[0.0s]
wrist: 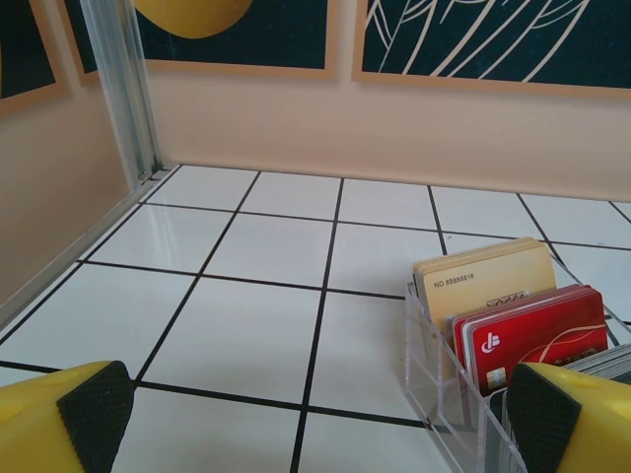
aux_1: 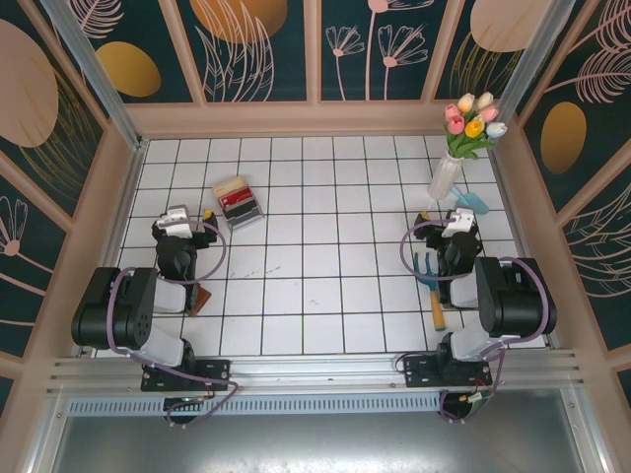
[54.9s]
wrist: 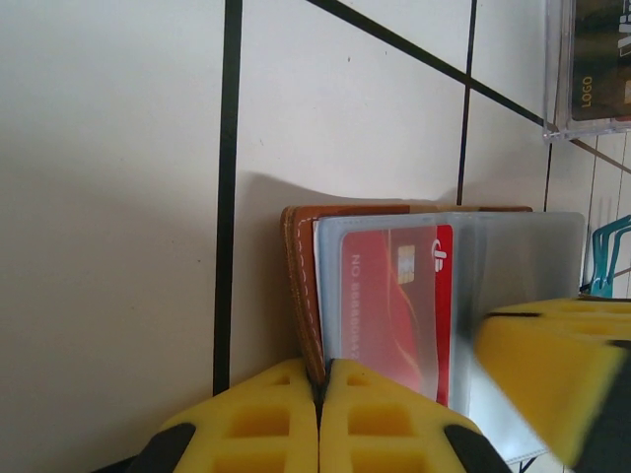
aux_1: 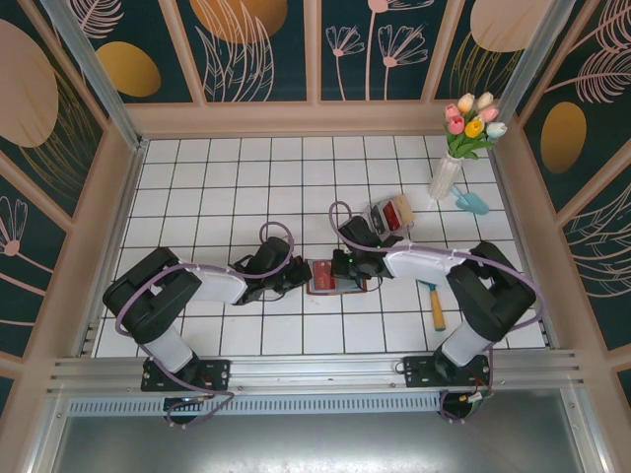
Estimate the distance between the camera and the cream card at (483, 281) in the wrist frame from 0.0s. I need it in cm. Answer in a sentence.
As far as I can tell, the cream card at (483, 281) in the wrist frame from 0.0s is 21 cm from the camera.
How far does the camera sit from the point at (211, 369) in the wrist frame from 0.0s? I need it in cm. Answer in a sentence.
The scene depth at the point at (211, 369) in the wrist frame from 0.0s is 23 cm.
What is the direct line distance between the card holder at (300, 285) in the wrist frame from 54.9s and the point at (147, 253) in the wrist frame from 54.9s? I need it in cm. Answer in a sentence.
The real-world distance between the card holder at (300, 285) in the wrist frame from 54.9s and the point at (147, 253) in the wrist frame from 54.9s is approximately 3 cm.
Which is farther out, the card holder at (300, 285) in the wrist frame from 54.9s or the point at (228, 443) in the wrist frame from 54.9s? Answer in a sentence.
Between the card holder at (300, 285) in the wrist frame from 54.9s and the point at (228, 443) in the wrist frame from 54.9s, the greater distance from the camera belongs to the card holder at (300, 285) in the wrist frame from 54.9s.
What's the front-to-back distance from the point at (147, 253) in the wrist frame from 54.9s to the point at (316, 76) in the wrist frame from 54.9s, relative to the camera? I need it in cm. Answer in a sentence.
Relative to the camera, the point at (316, 76) in the wrist frame from 54.9s is deeper than the point at (147, 253) in the wrist frame from 54.9s by 2 cm.
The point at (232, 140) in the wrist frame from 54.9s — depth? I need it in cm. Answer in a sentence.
As far as I can tell, the point at (232, 140) in the wrist frame from 54.9s is 8 cm from the camera.
